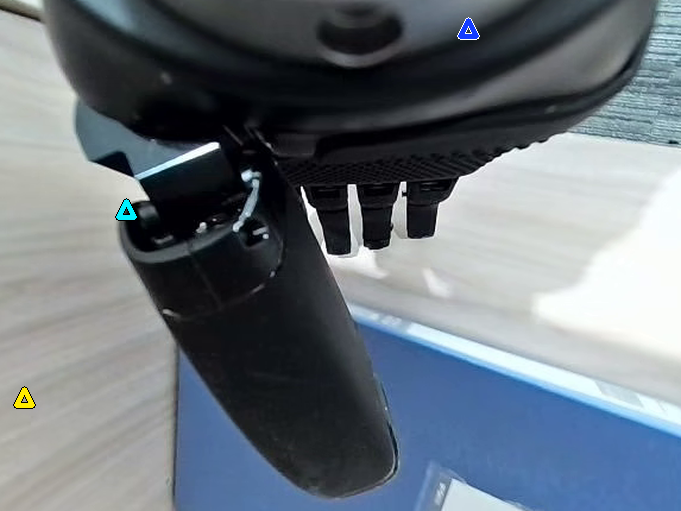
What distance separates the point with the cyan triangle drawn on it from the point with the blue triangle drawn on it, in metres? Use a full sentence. The estimated distance from the point with the blue triangle drawn on it to the point with the cyan triangle drawn on it is 0.058 m.
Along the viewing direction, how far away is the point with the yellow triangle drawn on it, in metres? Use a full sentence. The point with the yellow triangle drawn on it appears at a camera distance of 0.208 m.
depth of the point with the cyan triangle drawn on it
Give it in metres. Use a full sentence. Measured from the camera, the point with the cyan triangle drawn on it is 0.062 m away.
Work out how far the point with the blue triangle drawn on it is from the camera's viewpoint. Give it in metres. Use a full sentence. The point with the blue triangle drawn on it sits 0.048 m from the camera.
